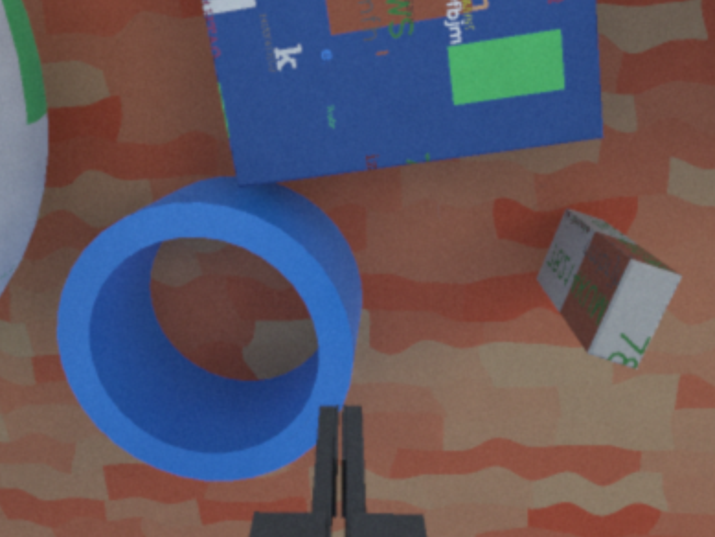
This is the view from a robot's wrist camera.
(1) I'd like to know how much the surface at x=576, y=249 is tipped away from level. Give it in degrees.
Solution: 90°
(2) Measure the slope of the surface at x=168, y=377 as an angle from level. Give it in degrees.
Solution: 90°
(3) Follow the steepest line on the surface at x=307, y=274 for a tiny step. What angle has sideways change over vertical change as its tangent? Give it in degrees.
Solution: 90°
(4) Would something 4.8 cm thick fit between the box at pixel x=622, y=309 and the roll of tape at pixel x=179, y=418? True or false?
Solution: true
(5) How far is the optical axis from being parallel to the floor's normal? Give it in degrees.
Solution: 19°
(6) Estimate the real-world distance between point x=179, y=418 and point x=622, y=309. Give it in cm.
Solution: 15.3 cm
